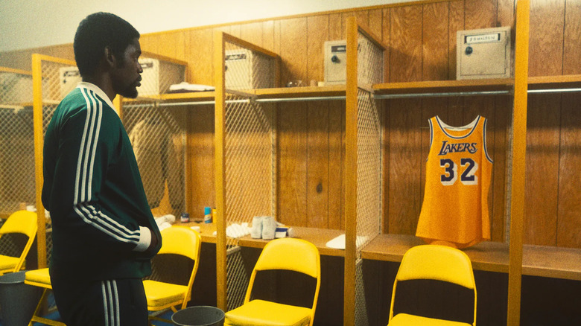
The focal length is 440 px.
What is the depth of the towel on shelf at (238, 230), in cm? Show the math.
Opposite edges: (225, 231), (251, 229)
Actual size: about 17.8 cm
Size in pixels = sqrt((251 - 225)^2 + (231 - 229)^2) = 26 px
Distance from the camera = focal length * actual size / size in pixels = 440 * 17.8 / 26 = 301.2 cm
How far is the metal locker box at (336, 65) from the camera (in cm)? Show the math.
Opposite edges: (335, 40), (335, 84)
Actual size: about 28.5 cm
Size in pixels = 84 - 40 = 44 px
Distance from the camera = focal length * actual size / size in pixels = 440 * 28.5 / 44 = 285.0 cm
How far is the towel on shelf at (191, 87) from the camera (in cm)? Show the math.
Opposite edges: (168, 88), (214, 87)
Actual size: about 35.0 cm
Size in pixels = sqrt((214 - 168)^2 + (88 - 87)^2) = 46 px
Distance from the camera = focal length * actual size / size in pixels = 440 * 35.0 / 46 = 334.8 cm
